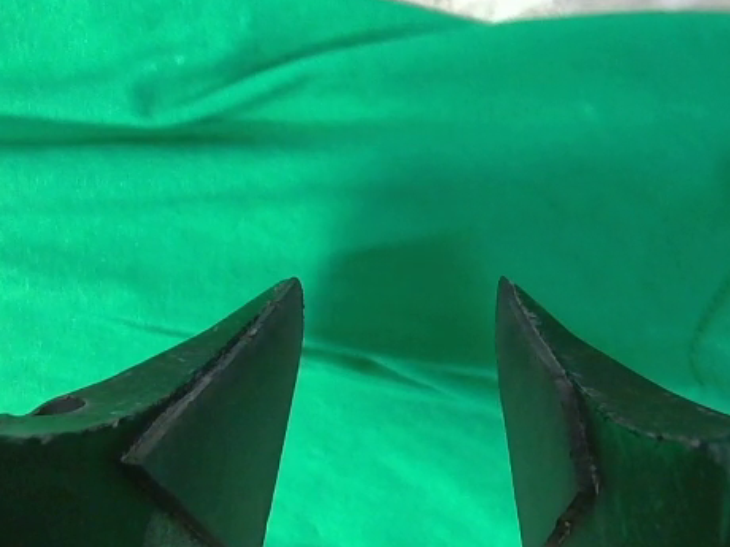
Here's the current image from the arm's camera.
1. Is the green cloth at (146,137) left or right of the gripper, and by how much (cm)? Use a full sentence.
For the fingers to line up with the green cloth, the hand should shift 6.4 centimeters left.
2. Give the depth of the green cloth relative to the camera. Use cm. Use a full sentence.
The green cloth appears at a camera distance of 15.8 centimeters.
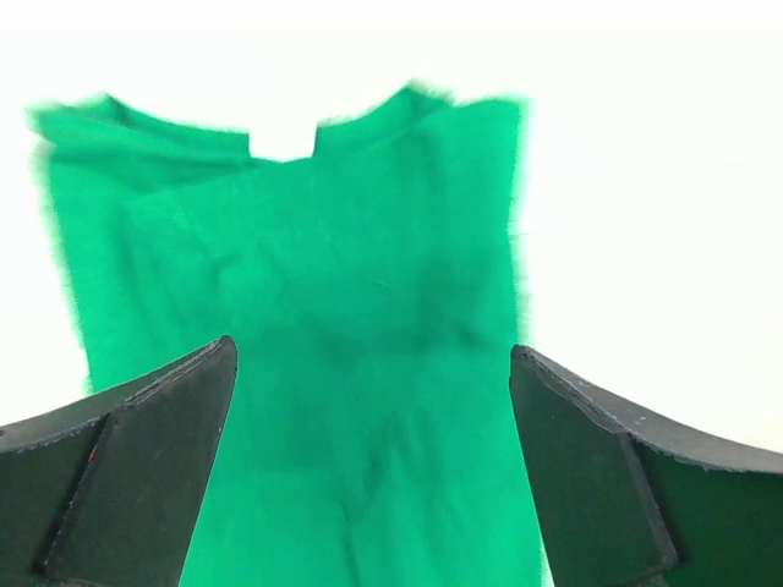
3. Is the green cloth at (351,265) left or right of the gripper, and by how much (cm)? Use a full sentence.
For the fingers to line up with the green cloth, the hand should shift 1.5 centimeters left.
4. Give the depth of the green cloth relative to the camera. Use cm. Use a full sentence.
The green cloth appears at a camera distance of 24.7 centimeters.
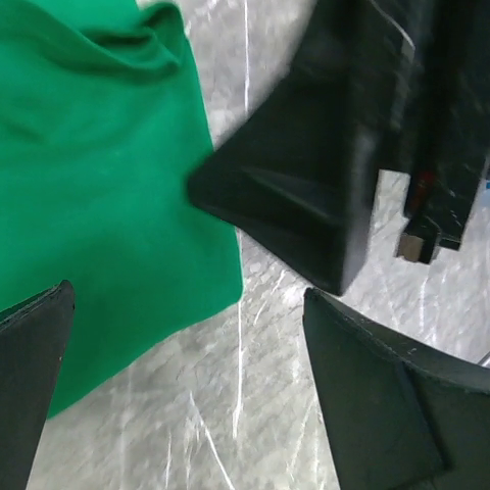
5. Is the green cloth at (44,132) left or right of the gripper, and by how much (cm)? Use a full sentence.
For the fingers to line up with the green cloth, the hand should shift 7.3 centimeters left.
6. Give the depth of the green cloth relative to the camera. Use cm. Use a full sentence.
The green cloth appears at a camera distance of 19.5 centimeters.
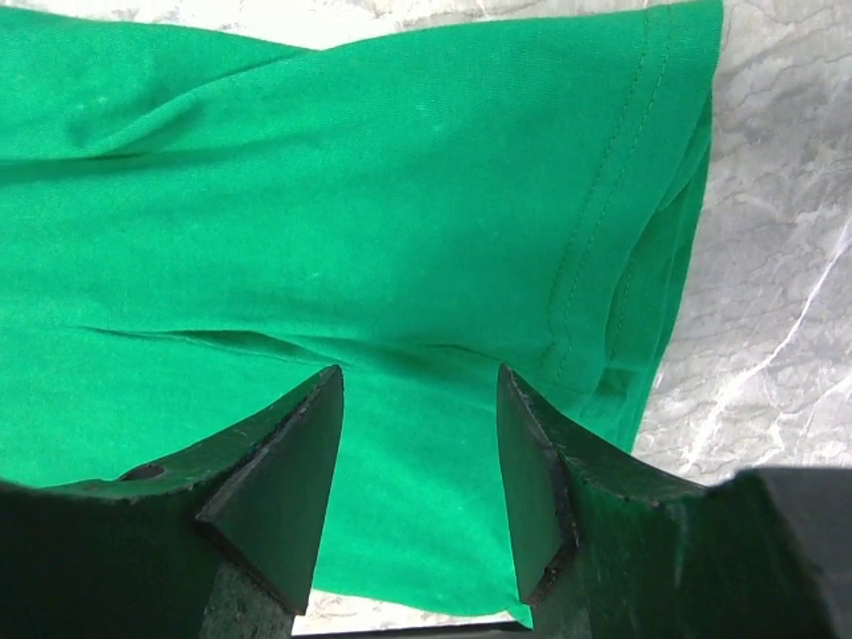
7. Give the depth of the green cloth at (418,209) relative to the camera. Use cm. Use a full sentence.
The green cloth appears at a camera distance of 16.7 centimeters.
